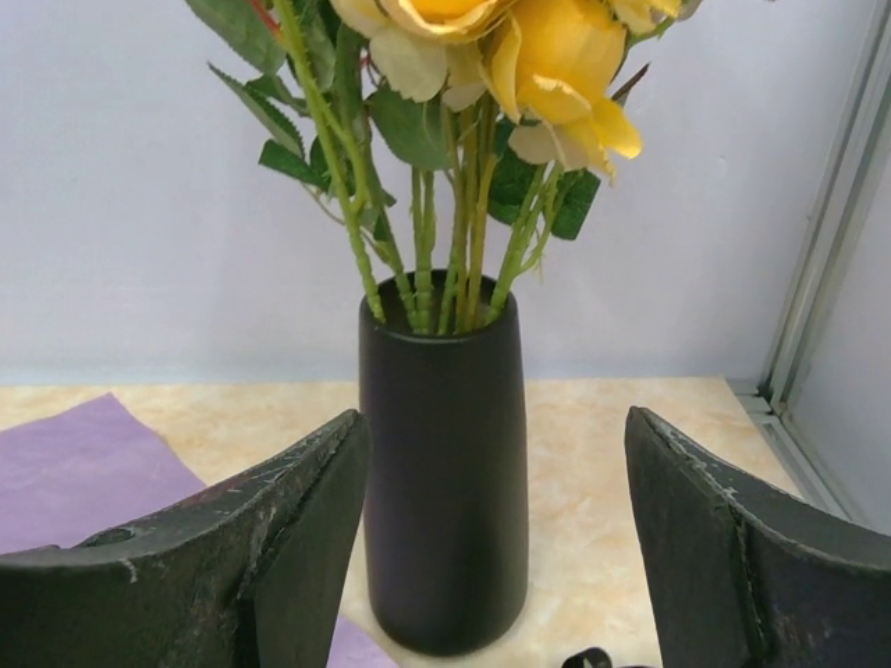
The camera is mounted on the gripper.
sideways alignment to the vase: Left: 27 millimetres.
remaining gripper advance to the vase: 69 millimetres.
